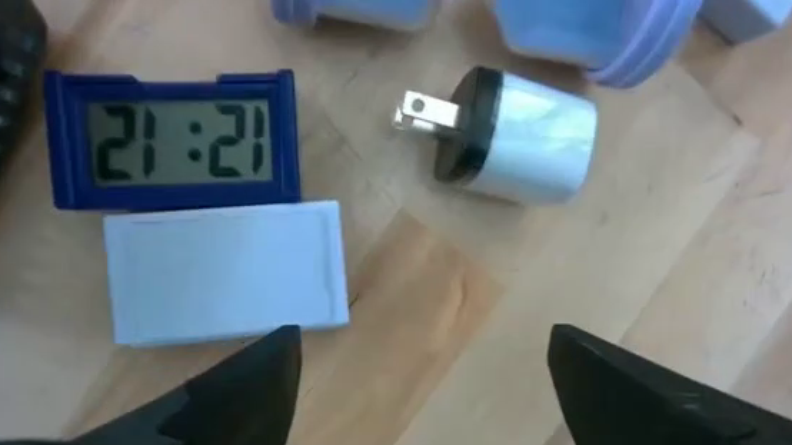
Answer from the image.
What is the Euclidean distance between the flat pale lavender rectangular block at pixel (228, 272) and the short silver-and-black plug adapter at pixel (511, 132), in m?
They're about 0.080m apart.
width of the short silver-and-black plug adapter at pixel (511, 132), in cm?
Close to 3.0cm.
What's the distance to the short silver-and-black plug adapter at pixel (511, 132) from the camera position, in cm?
The short silver-and-black plug adapter at pixel (511, 132) sits about 11.5cm away.
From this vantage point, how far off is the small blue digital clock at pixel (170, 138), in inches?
Roughly 4.6in from the viewpoint.
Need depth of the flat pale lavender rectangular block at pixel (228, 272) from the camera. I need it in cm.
Maybe 12.0cm.
